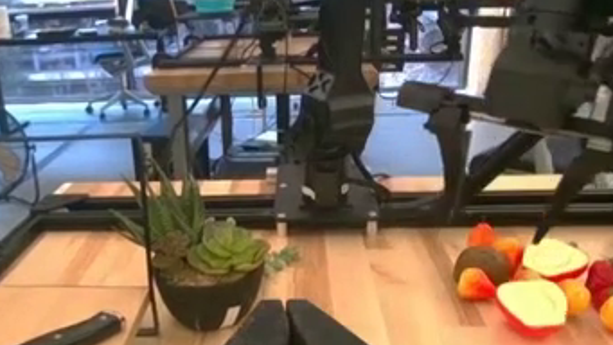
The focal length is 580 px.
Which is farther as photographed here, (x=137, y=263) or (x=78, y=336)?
(x=137, y=263)

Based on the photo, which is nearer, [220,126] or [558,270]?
[558,270]

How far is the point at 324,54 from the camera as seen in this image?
659 millimetres

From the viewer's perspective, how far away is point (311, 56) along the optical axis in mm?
1995

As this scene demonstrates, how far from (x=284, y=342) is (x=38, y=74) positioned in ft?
13.66

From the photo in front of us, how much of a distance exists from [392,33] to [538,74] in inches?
70.88

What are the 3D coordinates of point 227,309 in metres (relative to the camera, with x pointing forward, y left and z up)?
(0.493, 0.069, -0.119)

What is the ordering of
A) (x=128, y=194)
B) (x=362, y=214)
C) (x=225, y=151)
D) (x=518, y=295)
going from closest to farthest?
1. (x=518, y=295)
2. (x=362, y=214)
3. (x=128, y=194)
4. (x=225, y=151)

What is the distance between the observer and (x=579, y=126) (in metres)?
0.42

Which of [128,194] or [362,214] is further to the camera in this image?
[128,194]

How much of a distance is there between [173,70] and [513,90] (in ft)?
5.44

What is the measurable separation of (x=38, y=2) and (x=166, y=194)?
4.06 meters

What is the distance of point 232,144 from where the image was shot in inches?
120.05

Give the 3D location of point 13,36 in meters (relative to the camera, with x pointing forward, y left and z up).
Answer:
(3.539, 1.841, 0.857)

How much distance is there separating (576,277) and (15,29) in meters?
3.89

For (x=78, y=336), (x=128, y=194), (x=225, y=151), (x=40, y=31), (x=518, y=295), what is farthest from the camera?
(x=40, y=31)

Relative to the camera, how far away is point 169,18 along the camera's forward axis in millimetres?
3466

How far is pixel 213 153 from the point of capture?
293.5cm

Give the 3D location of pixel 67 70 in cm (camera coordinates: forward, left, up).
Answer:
(378.1, 159.4, 67.8)

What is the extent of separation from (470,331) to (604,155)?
18.5cm

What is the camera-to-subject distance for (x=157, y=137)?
8.019 feet

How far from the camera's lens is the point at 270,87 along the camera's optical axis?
190.6 centimetres

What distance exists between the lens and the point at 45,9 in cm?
392.6
